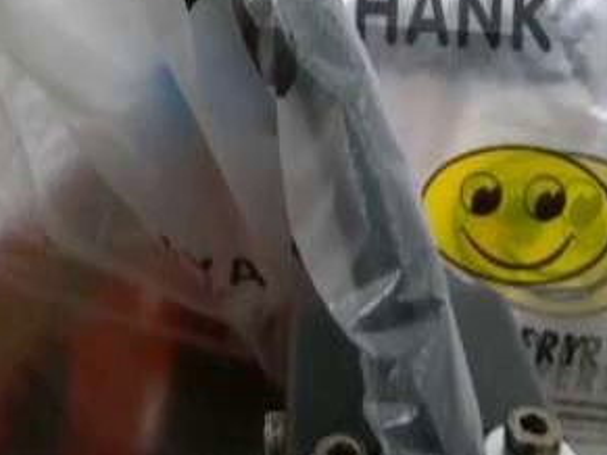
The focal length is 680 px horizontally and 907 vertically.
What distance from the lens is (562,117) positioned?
0.38 m

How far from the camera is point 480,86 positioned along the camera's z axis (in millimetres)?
383

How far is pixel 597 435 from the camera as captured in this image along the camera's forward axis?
382mm

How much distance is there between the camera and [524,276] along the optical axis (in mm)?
385

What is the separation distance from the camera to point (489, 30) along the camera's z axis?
381 mm

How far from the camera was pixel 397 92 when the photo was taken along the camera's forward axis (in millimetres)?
391
